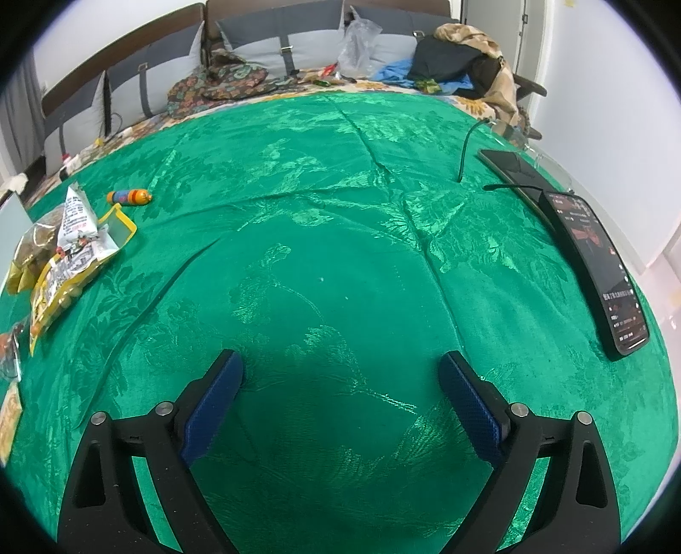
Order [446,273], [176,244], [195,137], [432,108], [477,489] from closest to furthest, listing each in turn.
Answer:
1. [477,489]
2. [446,273]
3. [176,244]
4. [195,137]
5. [432,108]

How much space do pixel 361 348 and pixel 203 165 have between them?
10.05 inches

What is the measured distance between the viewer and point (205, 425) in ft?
0.229

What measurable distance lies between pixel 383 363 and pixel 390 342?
0.012 metres

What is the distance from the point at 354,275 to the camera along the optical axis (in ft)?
0.481

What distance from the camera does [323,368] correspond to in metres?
0.115

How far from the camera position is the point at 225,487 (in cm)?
8.0

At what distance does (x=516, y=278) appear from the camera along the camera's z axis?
0.471 feet

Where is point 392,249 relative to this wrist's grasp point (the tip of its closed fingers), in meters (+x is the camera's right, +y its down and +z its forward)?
(0.033, -0.057, 0.029)

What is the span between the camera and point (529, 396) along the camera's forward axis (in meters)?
0.099

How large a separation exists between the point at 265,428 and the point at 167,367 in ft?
0.209

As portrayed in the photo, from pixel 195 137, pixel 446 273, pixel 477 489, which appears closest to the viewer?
pixel 477 489

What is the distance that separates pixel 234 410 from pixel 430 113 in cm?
46.2

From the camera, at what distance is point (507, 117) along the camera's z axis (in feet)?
2.310

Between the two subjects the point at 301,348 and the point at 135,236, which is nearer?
the point at 301,348

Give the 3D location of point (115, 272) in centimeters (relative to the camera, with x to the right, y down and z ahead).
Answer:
(-17.5, -0.8, 15.3)

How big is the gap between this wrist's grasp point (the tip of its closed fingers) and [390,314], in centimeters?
3.3

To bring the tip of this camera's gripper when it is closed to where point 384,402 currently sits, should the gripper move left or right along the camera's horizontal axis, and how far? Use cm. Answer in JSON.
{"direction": "right", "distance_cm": 2.0}

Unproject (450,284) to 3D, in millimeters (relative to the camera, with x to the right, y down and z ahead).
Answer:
(66, 1, 142)

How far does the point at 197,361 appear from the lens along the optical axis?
116mm

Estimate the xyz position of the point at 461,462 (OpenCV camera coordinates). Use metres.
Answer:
(0.054, 0.078, 0.086)

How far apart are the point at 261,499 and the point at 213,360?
7.1 cm

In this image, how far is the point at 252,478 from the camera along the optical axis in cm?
8.4

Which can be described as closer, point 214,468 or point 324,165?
point 214,468

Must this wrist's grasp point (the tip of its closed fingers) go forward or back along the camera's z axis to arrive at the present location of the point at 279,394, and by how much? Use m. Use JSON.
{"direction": "back", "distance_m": 0.021}

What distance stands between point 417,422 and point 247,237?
0.488ft
